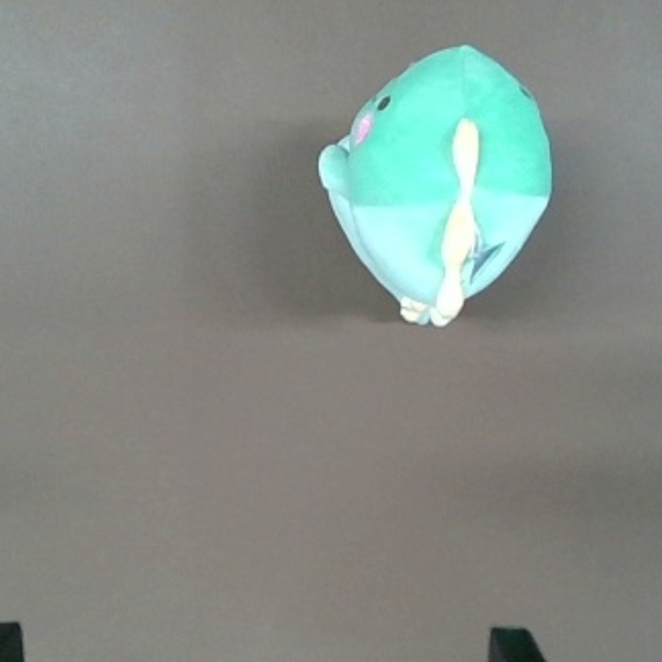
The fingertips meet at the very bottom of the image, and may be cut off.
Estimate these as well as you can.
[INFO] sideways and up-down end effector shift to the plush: 6.9 centimetres right; 11.8 centimetres up.
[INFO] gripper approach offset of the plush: 22.0 centimetres.
